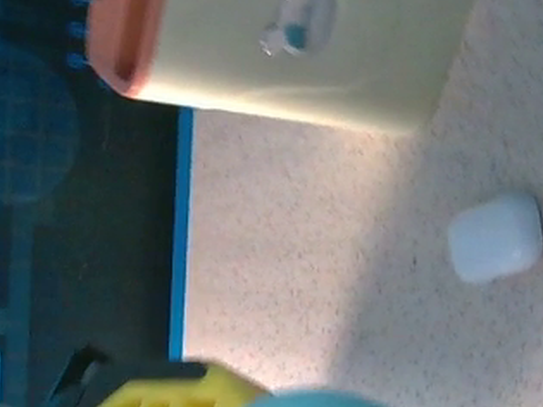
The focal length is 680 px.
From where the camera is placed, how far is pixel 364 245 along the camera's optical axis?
1.671 feet

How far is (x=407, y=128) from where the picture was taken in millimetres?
466

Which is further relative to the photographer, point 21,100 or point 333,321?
point 21,100

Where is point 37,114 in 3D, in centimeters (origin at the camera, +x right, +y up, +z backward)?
(-27.4, 10.2, -79.8)

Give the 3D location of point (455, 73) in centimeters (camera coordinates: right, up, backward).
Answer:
(11.8, 8.2, -44.7)

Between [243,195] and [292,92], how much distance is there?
0.288 metres

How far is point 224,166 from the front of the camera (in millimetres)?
734

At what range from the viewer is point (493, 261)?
0.376 metres

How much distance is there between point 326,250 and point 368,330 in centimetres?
8.4

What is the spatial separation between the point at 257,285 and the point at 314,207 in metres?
0.114

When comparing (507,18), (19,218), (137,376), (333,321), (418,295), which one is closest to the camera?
(137,376)

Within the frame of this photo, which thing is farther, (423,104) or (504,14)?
(423,104)

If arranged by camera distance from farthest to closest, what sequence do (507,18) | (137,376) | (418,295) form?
(418,295)
(507,18)
(137,376)

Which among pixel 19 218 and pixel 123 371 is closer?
pixel 123 371

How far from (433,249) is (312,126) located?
0.609 ft

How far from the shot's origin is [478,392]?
0.398m

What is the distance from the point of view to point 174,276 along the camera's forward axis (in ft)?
2.794

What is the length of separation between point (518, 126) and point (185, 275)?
19.91 inches

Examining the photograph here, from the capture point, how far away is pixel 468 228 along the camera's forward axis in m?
0.394

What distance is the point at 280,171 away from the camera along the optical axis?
2.065 feet

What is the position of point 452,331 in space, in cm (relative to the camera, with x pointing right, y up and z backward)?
(11.4, -8.1, -42.2)

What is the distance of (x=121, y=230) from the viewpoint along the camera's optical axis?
838 mm
